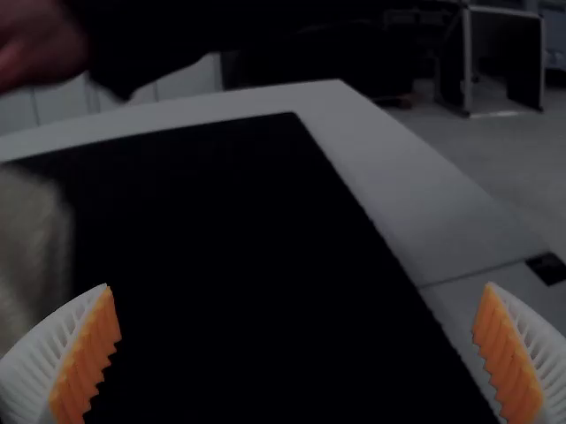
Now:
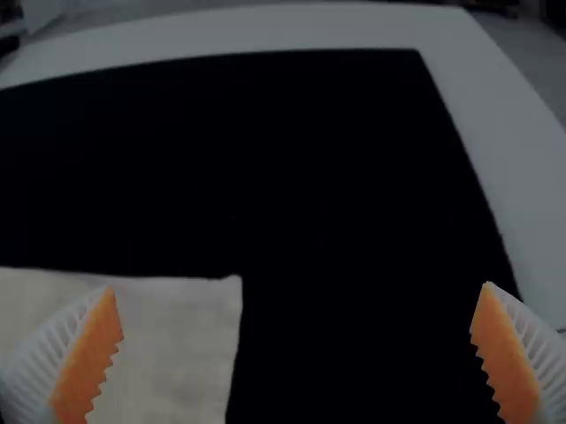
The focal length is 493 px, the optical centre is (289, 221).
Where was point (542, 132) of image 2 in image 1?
[414, 150]
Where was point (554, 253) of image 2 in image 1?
[430, 220]
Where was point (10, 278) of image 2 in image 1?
out of view
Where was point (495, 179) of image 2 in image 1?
[368, 184]
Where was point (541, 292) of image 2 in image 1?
[422, 245]
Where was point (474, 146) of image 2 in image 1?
[348, 167]
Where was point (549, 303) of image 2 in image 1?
[432, 251]
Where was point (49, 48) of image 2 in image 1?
out of view
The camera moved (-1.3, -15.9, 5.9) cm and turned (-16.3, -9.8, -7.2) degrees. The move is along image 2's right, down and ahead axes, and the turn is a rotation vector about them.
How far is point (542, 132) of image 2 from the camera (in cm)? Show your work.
In image 1: (414, 150)
Lens distortion: too large to triangulate
Depth by eye: about 61.1 cm
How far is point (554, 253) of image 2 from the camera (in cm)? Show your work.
In image 1: (430, 220)
Lens distortion: too large to triangulate
Depth by eye: about 44.4 cm
